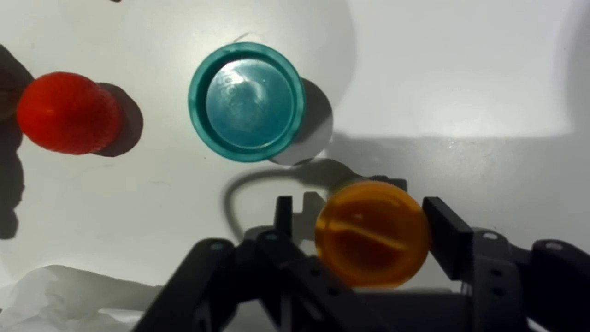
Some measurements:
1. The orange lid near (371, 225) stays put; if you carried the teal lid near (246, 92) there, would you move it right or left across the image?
right
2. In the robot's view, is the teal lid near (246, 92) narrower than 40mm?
nope
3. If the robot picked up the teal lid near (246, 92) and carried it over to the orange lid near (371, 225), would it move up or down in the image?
down
